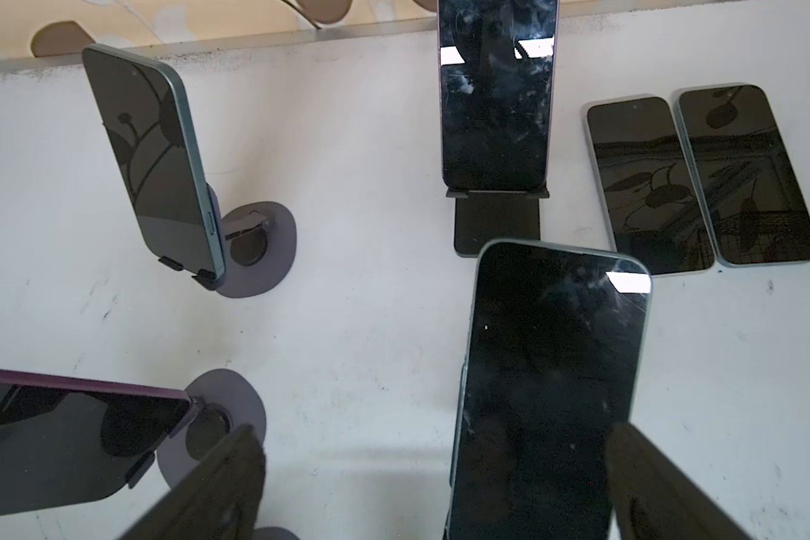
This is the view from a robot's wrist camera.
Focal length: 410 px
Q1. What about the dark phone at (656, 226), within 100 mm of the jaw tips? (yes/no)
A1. no

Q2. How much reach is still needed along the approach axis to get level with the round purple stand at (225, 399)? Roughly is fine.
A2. The round purple stand at (225, 399): 16 cm.

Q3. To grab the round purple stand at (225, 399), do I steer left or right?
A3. For the round purple stand at (225, 399), it's left.

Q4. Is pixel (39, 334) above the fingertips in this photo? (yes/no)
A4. Yes.

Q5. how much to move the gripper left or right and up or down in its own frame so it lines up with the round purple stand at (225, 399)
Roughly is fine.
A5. Move the gripper 16 cm left and 18 cm down.

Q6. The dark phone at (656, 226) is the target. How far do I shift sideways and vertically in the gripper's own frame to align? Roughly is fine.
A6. The sideways and vertical offset from the gripper's axis to the dark phone at (656, 226) is 18 cm right and 7 cm down.

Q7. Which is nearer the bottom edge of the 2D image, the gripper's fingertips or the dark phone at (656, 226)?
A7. The gripper's fingertips are nearer the bottom of the 2D image than the dark phone at (656, 226).

